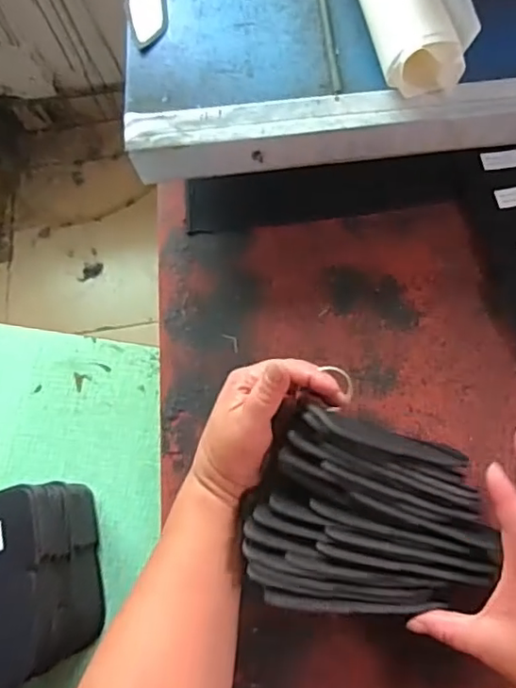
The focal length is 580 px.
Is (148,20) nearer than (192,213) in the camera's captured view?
Yes

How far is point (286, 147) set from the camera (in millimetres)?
486

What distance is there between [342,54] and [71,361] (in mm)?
414

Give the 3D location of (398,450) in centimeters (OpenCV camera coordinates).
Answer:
(10.5, 7.6, 42.7)

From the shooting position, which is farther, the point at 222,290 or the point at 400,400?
the point at 222,290

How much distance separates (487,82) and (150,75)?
28.5 centimetres

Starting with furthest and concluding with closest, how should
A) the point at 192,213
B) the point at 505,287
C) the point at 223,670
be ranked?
the point at 192,213
the point at 505,287
the point at 223,670

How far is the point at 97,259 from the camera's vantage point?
4.969 ft

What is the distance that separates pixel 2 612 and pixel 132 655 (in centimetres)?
13.9

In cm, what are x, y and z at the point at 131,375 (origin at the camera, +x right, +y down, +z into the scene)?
(-12.8, 2.9, 63.7)

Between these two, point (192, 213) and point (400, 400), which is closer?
point (400, 400)

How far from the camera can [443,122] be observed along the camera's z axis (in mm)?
457

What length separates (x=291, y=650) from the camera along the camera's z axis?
474mm

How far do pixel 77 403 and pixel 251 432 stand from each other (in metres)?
0.28

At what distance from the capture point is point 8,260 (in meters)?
1.54

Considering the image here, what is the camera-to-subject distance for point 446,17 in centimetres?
42.6

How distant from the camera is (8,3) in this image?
1266 millimetres

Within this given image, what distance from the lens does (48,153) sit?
1.65m

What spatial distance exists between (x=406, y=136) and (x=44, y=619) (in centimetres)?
47.3

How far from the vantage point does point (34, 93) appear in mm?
1496

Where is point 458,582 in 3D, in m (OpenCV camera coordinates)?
(0.138, 0.160, 0.400)

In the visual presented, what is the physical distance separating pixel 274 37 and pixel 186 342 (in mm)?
287

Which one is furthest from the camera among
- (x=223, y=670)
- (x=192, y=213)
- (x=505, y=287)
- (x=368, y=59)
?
(x=192, y=213)
